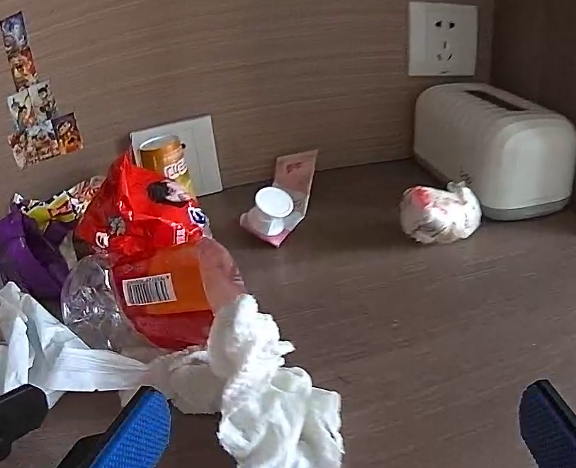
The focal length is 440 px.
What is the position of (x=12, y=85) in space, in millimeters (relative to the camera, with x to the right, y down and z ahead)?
(-285, -155, 363)

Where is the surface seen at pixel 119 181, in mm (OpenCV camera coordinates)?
(-96, -31, 235)

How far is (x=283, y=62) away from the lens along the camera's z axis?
414 mm

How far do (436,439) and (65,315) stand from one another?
22.3cm

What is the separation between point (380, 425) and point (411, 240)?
177mm

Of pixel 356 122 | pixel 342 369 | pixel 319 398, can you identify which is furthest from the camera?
pixel 356 122

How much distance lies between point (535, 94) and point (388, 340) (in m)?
0.315

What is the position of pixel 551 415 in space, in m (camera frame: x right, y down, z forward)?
(0.061, 0.042, 0.081)

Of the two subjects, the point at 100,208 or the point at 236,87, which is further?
the point at 236,87

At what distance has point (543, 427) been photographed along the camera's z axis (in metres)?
0.085

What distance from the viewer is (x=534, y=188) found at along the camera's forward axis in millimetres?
332

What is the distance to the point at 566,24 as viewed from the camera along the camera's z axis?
0.311m

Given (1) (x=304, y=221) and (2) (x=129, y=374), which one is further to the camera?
(1) (x=304, y=221)

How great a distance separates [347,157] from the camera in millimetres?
477

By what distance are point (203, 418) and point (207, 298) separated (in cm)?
6.7

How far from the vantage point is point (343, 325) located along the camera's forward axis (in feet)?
0.881

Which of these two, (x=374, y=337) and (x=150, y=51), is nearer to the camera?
(x=374, y=337)

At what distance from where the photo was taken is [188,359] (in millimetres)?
224

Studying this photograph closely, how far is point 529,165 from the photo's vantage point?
0.320 metres

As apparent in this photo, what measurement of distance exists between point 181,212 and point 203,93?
0.202 m

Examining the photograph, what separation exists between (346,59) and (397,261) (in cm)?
22.6

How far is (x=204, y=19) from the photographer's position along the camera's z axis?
1.241ft

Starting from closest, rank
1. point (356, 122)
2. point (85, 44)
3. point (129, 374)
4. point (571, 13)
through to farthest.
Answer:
point (129, 374), point (571, 13), point (85, 44), point (356, 122)
